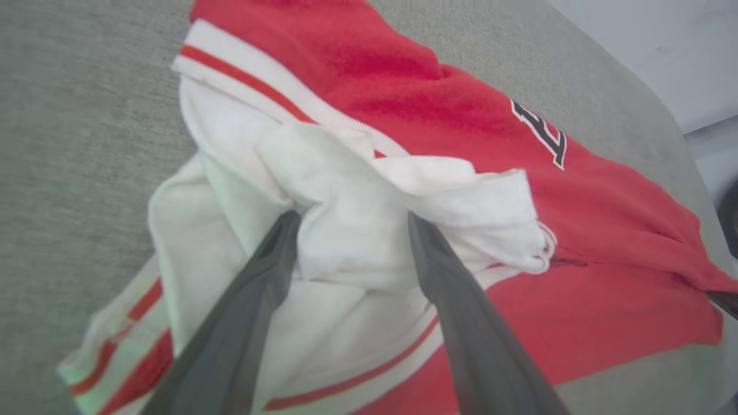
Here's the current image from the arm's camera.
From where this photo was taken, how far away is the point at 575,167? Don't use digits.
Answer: One hundred ninety-three millimetres
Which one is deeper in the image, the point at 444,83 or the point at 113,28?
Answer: The point at 444,83
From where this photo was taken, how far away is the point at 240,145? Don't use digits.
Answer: One hundred seven millimetres
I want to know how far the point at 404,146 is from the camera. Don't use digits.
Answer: One hundred thirty-six millimetres
